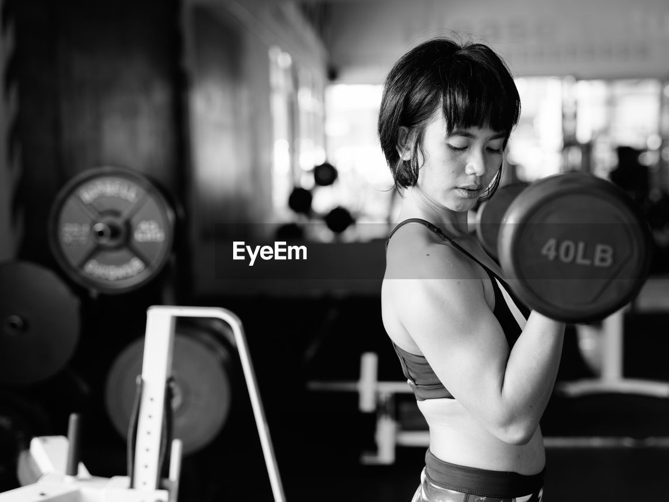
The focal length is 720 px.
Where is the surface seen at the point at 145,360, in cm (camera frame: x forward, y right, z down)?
(158, -41, 24)

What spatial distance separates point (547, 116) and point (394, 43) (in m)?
4.10

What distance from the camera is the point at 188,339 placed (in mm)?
2382

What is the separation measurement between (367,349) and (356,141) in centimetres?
271

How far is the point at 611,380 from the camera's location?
158 inches

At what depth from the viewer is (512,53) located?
6382 millimetres

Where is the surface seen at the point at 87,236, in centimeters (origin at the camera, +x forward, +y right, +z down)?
(230, -79, -5)

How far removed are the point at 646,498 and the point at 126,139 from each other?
110 inches

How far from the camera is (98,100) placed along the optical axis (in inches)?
131

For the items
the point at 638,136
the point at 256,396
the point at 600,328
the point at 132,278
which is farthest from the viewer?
the point at 638,136

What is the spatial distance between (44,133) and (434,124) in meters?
2.61

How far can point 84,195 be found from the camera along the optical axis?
232cm

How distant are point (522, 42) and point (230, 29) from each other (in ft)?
8.61

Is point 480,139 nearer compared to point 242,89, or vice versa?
point 480,139

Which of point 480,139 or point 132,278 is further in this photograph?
point 132,278

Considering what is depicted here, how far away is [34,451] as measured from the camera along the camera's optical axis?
5.90 ft

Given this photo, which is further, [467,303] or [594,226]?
[467,303]

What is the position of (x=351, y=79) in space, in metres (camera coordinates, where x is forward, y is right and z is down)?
(7.37, 0.17, -1.75)

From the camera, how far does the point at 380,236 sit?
179cm

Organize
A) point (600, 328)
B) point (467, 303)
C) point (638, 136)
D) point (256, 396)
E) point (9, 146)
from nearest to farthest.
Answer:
point (467, 303), point (256, 396), point (9, 146), point (600, 328), point (638, 136)

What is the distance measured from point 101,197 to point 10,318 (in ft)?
1.66

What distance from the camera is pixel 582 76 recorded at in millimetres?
8379

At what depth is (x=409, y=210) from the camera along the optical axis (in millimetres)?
887
